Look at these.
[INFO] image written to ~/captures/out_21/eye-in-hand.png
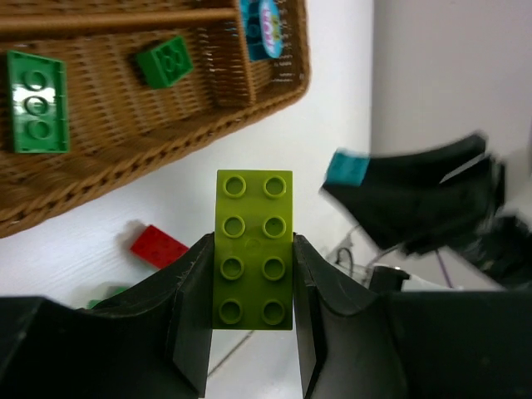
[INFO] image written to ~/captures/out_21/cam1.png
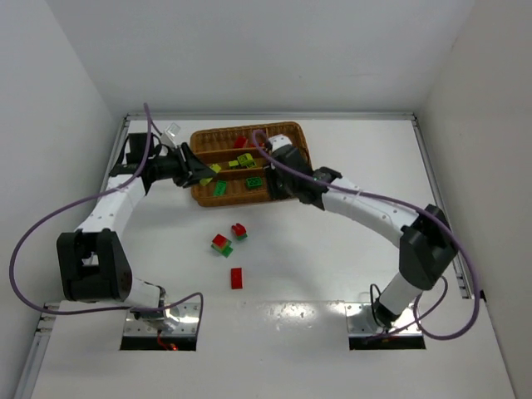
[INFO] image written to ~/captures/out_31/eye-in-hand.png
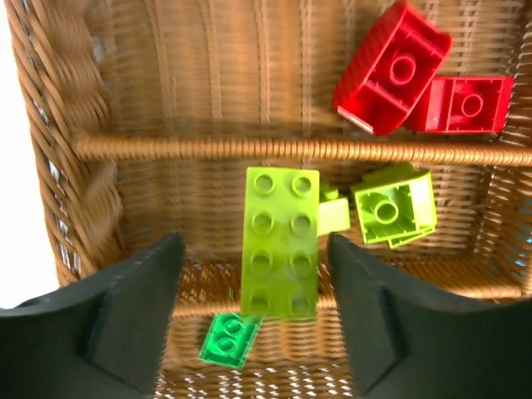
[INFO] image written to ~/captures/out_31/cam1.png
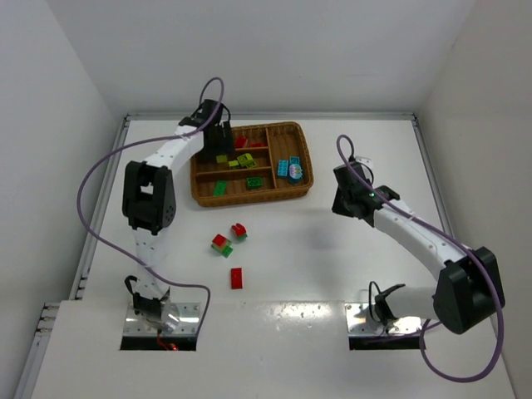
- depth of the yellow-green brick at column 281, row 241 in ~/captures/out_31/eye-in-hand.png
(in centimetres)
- Its depth is about 13.1 centimetres.
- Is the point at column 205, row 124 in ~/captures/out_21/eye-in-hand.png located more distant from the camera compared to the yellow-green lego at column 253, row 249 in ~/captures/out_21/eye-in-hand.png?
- Yep
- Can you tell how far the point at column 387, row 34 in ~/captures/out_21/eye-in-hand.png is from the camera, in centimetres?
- Its depth is about 76.6 centimetres.
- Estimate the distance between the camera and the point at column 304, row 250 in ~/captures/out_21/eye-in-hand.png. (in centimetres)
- It's roughly 11.9 centimetres from the lens.
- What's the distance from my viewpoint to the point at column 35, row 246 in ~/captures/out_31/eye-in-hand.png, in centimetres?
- 22.1 centimetres, roughly.
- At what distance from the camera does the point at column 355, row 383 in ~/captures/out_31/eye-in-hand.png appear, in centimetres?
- About 11.2 centimetres from the camera.
